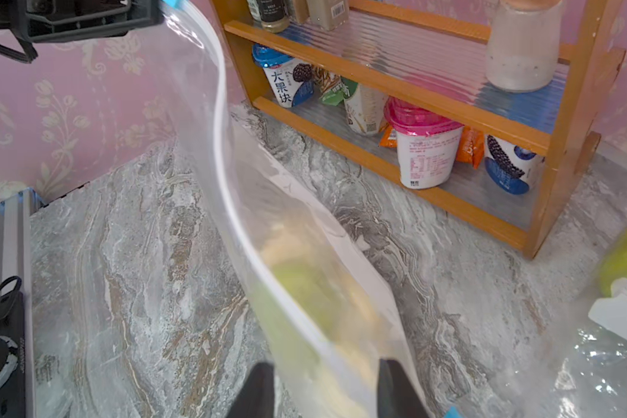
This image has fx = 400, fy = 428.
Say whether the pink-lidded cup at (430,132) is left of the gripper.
no
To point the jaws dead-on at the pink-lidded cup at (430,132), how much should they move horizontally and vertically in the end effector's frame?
right by 4 in, then down by 3 in
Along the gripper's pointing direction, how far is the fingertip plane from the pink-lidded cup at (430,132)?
13 in
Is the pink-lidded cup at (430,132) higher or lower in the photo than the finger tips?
higher
